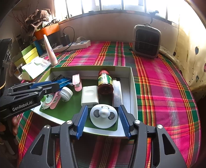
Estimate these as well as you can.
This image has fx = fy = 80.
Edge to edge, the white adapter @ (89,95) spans 3.2 centimeters.
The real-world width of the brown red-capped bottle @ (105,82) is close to 2.8 centimeters.
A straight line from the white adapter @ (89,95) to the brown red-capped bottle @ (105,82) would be 3.8 centimeters long.
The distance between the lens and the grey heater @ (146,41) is 23.1 centimeters.
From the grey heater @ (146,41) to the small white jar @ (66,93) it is 31.7 centimeters.
